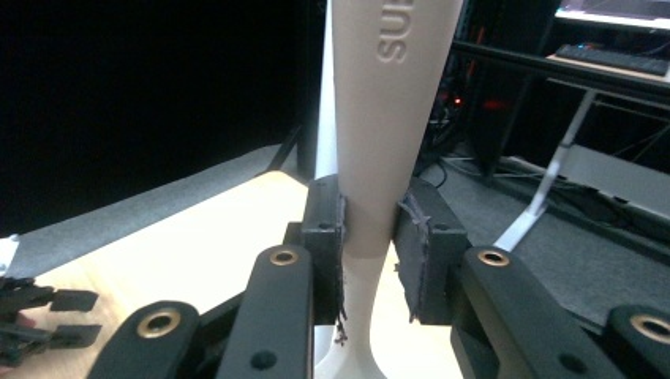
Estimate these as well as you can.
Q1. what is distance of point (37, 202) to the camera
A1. It's about 120.3 cm away.

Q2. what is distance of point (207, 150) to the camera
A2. It's about 156.4 cm away.

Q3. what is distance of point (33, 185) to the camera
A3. It's about 117.5 cm away.

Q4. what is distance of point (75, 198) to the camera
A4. It's about 127.9 cm away.

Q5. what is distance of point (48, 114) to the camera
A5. It's about 110.8 cm away.

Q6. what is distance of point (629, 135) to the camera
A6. It's about 148.8 cm away.

